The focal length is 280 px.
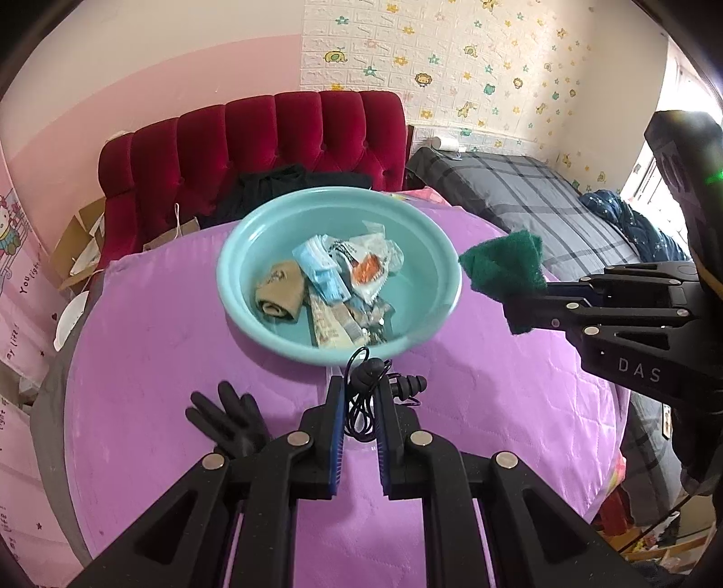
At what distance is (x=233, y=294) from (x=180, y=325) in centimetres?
13.9

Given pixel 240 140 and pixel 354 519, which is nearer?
pixel 354 519

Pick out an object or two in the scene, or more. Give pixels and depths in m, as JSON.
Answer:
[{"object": "blue face mask", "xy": [318, 267], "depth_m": 0.299}, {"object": "tan sock", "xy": [280, 291], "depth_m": 0.306}]

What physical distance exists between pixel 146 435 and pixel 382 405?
0.998 ft

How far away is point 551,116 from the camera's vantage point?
123.6 centimetres

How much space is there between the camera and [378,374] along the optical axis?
11.3 centimetres

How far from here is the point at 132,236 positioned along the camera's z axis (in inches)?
28.04

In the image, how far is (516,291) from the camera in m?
0.146

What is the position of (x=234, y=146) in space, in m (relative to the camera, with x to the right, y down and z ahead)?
(-0.428, -0.587, 0.783)

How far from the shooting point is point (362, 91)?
88.1 cm

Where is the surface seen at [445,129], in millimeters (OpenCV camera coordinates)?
(461, -951, 1157)

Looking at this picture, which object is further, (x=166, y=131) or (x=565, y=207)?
(x=565, y=207)

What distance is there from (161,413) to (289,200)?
0.320 metres

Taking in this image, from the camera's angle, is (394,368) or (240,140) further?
(240,140)

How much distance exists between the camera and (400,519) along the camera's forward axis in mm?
220

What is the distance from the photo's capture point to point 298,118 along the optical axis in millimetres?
816

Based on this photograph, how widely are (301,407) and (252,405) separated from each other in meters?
0.053

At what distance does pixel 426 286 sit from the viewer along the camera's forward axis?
1.111 ft
